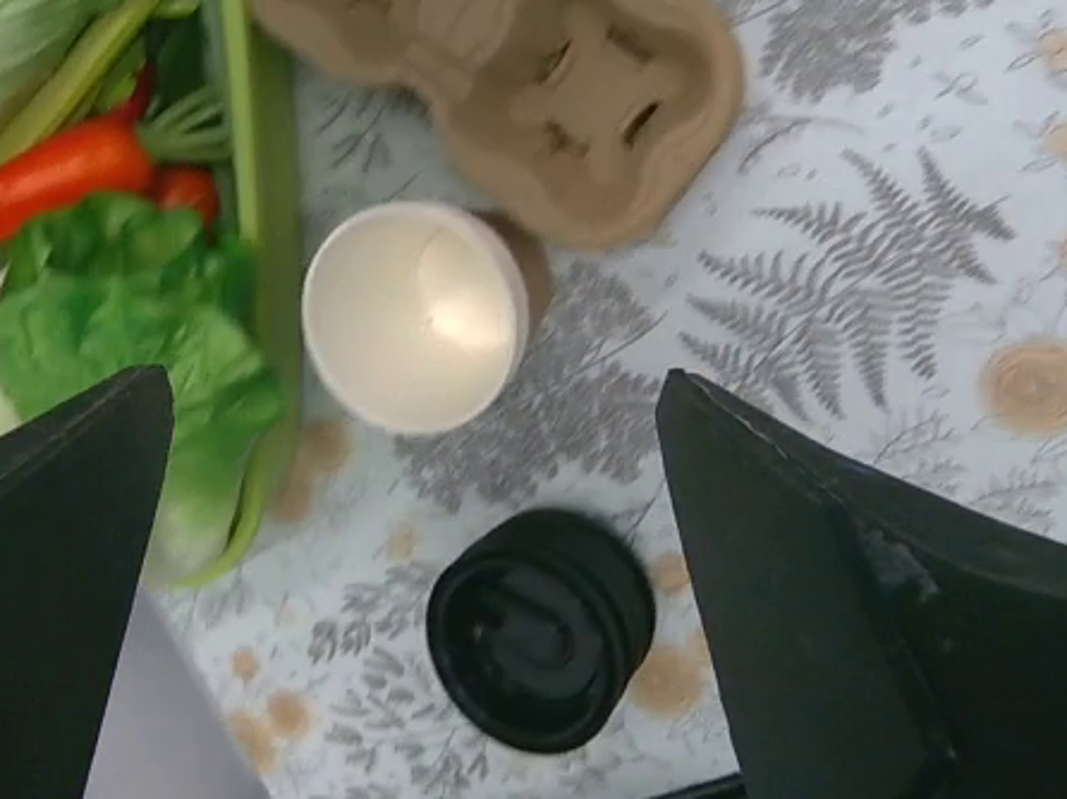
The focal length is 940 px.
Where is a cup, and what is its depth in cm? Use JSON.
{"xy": [419, 302], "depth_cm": 38.6}
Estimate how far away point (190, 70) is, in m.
0.449
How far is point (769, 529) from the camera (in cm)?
10.5
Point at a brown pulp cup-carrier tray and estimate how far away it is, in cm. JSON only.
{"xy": [577, 77], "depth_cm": 39.2}
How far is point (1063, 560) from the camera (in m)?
0.077
